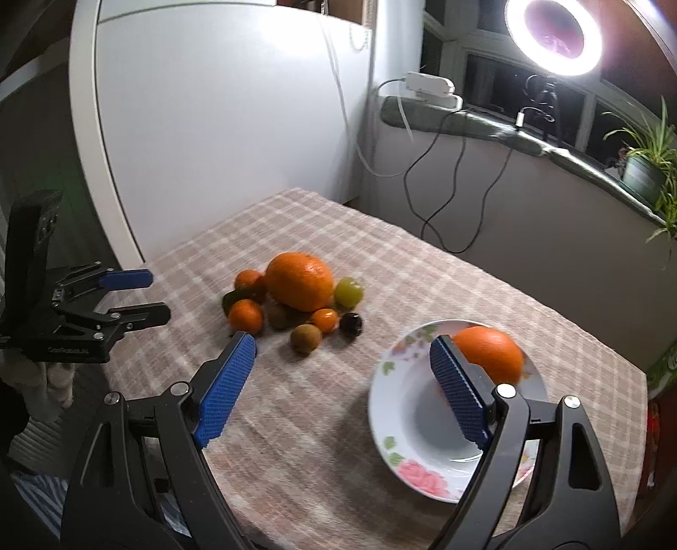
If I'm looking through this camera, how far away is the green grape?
Approximately 281 mm.

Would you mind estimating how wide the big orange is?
About 73 mm across.

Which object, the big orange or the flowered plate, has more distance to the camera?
I'd go with the big orange.

